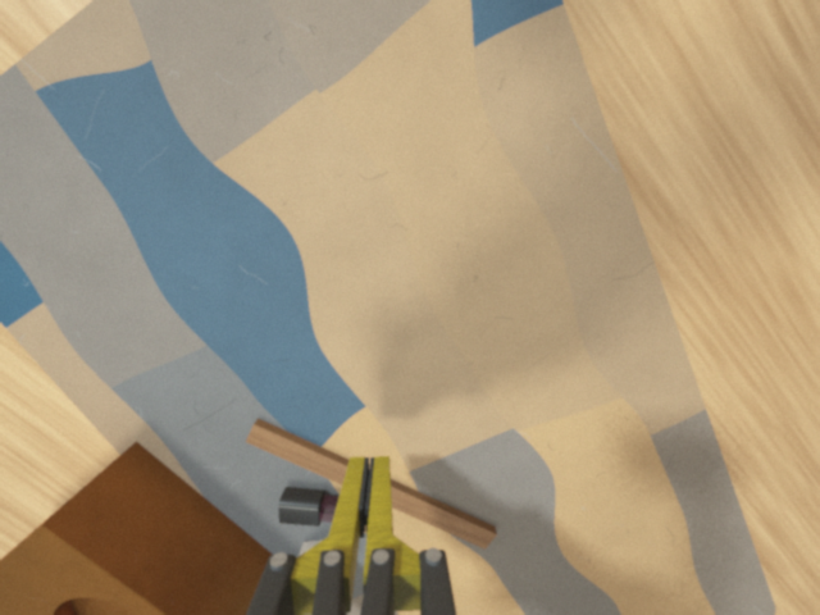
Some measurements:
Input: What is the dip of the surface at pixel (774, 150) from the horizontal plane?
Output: 0 deg.
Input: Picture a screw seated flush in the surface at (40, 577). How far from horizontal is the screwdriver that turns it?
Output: 90 deg.
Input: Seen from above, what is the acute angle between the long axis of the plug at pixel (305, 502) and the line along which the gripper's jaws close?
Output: 4 deg.
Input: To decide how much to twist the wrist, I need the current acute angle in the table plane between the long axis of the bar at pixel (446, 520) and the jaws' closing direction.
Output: 28 deg.
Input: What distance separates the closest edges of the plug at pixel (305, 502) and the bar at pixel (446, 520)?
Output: 7 mm.
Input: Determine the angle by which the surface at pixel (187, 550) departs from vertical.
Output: 0 deg.
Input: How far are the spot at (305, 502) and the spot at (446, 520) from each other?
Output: 75 mm.
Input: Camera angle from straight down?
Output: 18 deg.
